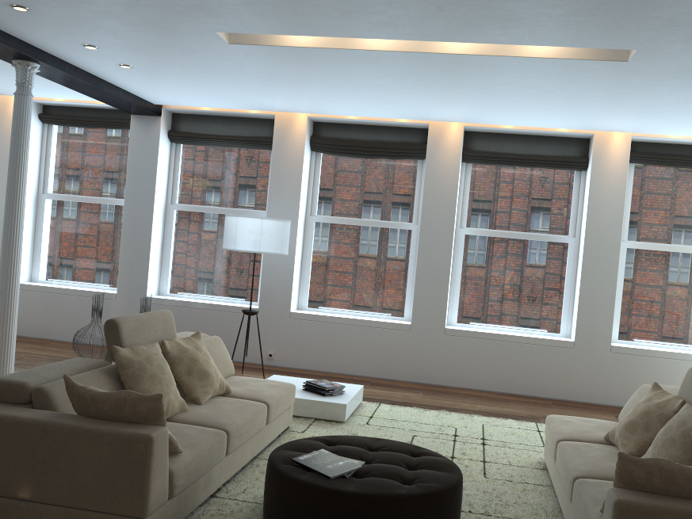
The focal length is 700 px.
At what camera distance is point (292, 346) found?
27.5ft

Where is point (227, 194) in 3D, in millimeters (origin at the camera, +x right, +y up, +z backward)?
(-1488, 819, -8926)

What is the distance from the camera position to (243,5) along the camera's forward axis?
4594 millimetres

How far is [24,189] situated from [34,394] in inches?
141

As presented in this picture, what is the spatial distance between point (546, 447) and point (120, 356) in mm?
3055

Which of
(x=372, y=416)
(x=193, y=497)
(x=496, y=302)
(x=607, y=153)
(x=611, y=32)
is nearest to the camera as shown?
(x=193, y=497)

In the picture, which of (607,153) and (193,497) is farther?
(607,153)

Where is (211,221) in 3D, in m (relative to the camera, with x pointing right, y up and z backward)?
(-1.70, 0.48, -8.93)

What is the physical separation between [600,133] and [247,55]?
4.11 meters

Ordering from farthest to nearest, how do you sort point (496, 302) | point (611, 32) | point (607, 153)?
point (496, 302)
point (607, 153)
point (611, 32)

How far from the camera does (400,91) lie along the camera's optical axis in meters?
6.60

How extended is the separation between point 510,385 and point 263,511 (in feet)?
15.9

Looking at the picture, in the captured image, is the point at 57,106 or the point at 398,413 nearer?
the point at 398,413

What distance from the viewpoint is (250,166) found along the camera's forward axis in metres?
8.87

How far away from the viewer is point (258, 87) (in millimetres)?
7016

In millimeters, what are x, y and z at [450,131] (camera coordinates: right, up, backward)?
(1201, 1473, -8045)

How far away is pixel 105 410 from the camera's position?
3.24 m

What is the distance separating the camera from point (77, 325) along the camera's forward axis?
350 inches

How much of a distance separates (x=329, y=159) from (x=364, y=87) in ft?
7.13

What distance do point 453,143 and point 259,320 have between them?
10.2 ft

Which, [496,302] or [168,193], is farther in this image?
[168,193]

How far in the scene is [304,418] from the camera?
5.93 metres

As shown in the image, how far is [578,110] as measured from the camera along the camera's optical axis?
667 cm
